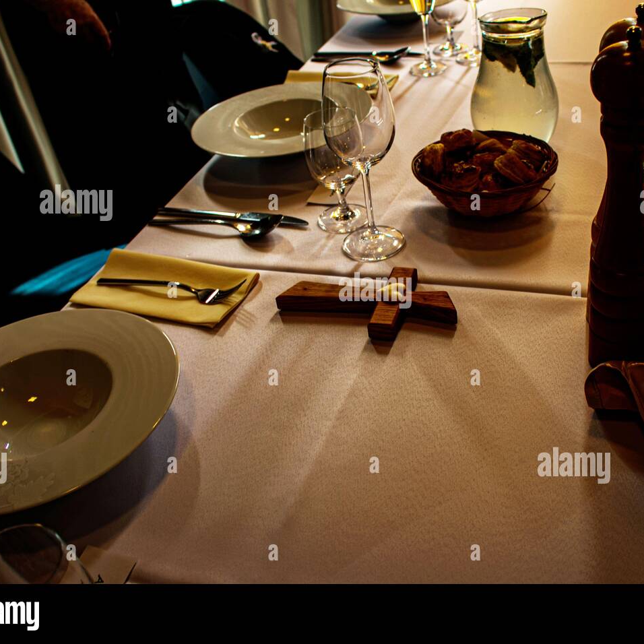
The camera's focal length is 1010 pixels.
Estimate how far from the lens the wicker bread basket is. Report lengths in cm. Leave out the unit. 116.7
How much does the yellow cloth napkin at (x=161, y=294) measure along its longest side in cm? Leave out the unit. 19.6
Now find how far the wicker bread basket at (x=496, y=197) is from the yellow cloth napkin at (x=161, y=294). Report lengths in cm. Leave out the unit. 40.6
